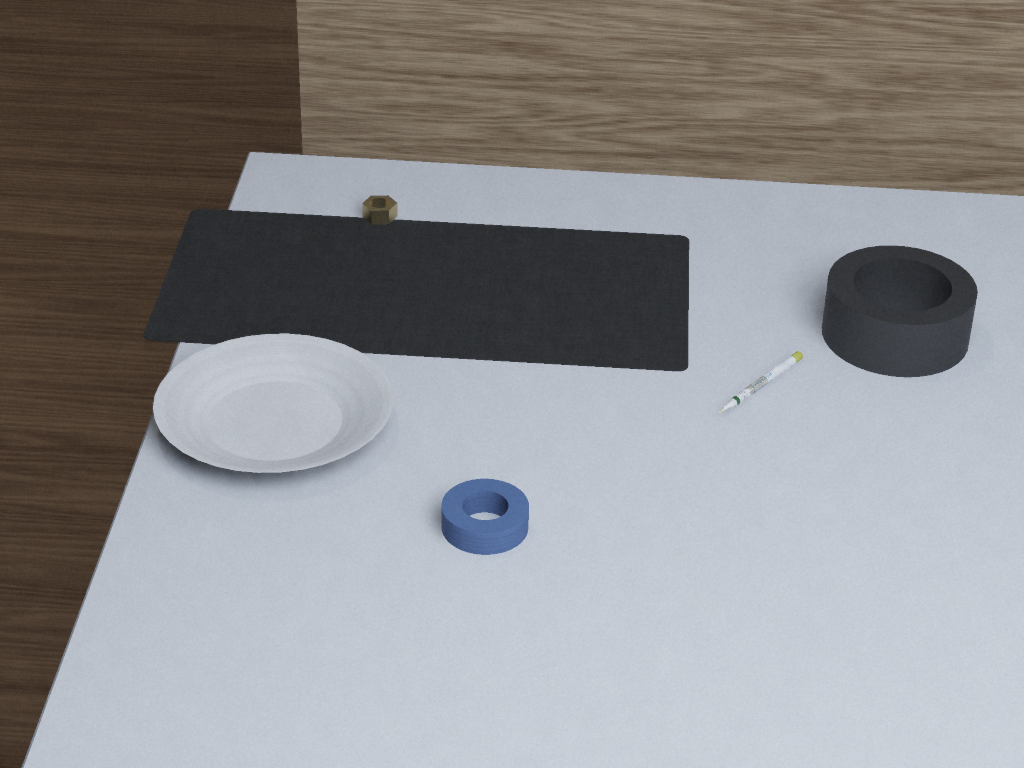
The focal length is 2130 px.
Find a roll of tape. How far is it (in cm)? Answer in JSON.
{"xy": [899, 331], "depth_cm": 160.8}
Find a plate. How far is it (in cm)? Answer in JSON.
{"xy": [273, 403], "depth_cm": 157.9}
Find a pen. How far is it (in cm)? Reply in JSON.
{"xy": [763, 380], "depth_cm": 161.3}
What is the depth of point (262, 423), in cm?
155.9
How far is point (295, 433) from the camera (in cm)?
154.9
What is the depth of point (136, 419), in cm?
297.7
